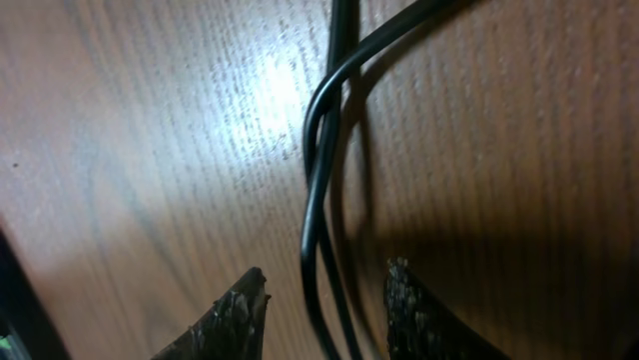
Could you estimate how far the spot at pixel x=576, y=190 is from the camera?
A: 7.5 cm
B: 2.6 cm
C: 12.7 cm
D: 4.4 cm

A

Next: the spot at pixel x=212, y=25 or the spot at pixel x=488, y=20, which is closer to the camera?
A: the spot at pixel x=488, y=20
B: the spot at pixel x=212, y=25

A

Can you estimate how far the spot at pixel x=488, y=20 is from the spot at pixel x=576, y=190?
A: 4.4 cm
B: 2.5 cm

A

how far is the spot at pixel x=524, y=116 from the spot at pixel x=212, y=25 in real life
A: 9.3 cm
B: 5.3 cm

A

Work out how far the spot at pixel x=504, y=287 is from the camera's viewpoint.
A: 19.1 cm
B: 9.0 cm

B

What's the spatial distance between the spot at pixel x=439, y=224 and the spot at pixel x=504, y=287?
A: 5.4 cm
B: 2.5 cm

B

